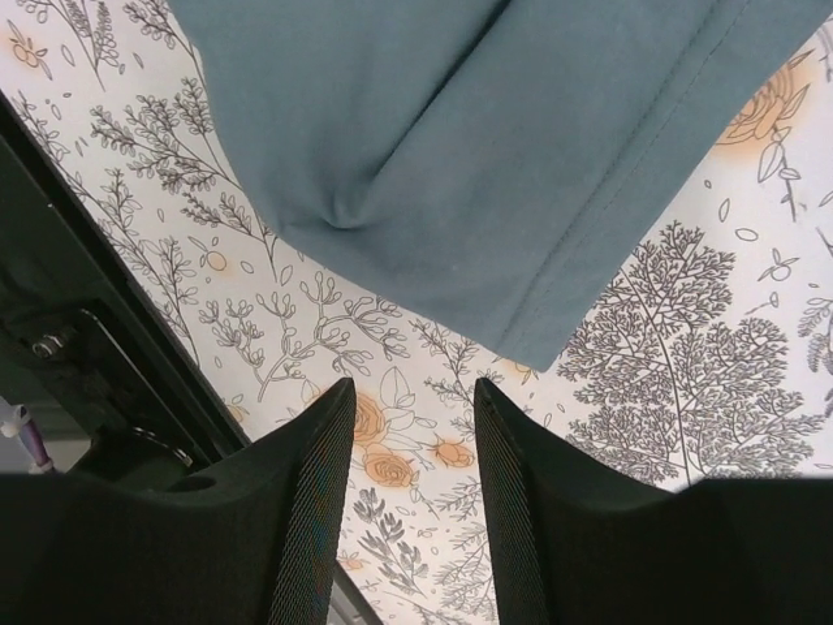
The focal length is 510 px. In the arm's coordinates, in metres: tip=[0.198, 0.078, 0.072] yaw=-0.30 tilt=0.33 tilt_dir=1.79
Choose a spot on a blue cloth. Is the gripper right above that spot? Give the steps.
Blue cloth: at (473, 156)
Going straight down, the gripper lands at: (440, 283)
Offset right in the picture ≈ 0.010 m
Offset up in the picture ≈ 0.049 m
Picture right, in the arm's axes = (cos(yaw), sin(yaw)) = (cos(-0.30), sin(-0.30)) = (0.955, -0.296)
Picture up, in the arm's axes = (-sin(yaw), cos(yaw)) = (0.296, 0.955)
Move = offset right × picture right + offset up × picture up = 0.010 × (0.955, -0.296) + 0.049 × (0.296, 0.955) = (0.024, 0.044) m
New position = tip + move = (0.198, 0.078) + (0.024, 0.044) = (0.222, 0.122) m
Length of the move = √(0.024² + 0.044²) = 0.050 m
Lined up (within 0.02 m)? 0.050 ≥ 0.02, so no
